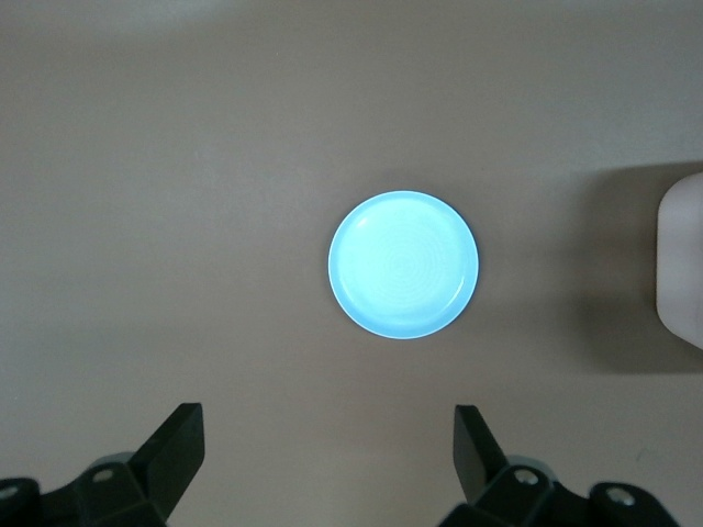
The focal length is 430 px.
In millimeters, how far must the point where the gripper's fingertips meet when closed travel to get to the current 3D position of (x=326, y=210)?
411

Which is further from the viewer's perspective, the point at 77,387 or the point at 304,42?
the point at 77,387

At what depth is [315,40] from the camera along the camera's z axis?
0.53 meters

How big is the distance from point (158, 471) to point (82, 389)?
24.43 inches

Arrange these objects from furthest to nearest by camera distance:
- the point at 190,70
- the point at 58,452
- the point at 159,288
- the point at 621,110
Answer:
the point at 58,452
the point at 159,288
the point at 190,70
the point at 621,110

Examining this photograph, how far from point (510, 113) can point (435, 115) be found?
8.9 centimetres

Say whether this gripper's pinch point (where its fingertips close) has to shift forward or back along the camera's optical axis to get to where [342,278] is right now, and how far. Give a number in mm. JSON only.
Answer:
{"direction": "forward", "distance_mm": 389}

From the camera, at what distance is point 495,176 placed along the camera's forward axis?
20.63 inches

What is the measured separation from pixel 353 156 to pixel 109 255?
365 millimetres

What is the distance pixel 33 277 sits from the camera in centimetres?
60.5

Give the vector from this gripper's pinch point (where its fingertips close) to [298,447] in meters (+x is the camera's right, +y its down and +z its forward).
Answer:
(-0.069, 0.189, 0.430)

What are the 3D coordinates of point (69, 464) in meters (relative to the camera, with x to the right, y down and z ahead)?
(-0.430, 0.297, 0.636)

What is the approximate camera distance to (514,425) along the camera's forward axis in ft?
1.83

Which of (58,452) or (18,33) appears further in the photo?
(58,452)

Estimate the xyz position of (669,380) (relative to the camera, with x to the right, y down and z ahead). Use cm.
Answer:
(39.6, 14.2, 53.1)

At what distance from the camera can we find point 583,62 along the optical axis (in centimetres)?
49.8

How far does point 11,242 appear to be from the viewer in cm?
60.2

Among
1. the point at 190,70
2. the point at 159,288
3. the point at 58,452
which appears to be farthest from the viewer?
the point at 58,452

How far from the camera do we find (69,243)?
59.3cm

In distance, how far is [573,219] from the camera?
1.707ft

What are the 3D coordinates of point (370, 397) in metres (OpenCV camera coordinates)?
(0.021, 0.176, 0.575)

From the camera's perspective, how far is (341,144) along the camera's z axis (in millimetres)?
538

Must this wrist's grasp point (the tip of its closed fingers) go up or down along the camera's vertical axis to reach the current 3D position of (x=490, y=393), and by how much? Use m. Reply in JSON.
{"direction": "down", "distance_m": 0.103}

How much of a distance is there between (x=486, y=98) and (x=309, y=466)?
0.54 metres

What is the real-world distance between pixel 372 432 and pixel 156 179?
45.0 centimetres

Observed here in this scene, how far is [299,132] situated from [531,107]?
11.25 inches

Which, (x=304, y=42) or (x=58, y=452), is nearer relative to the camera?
(x=304, y=42)
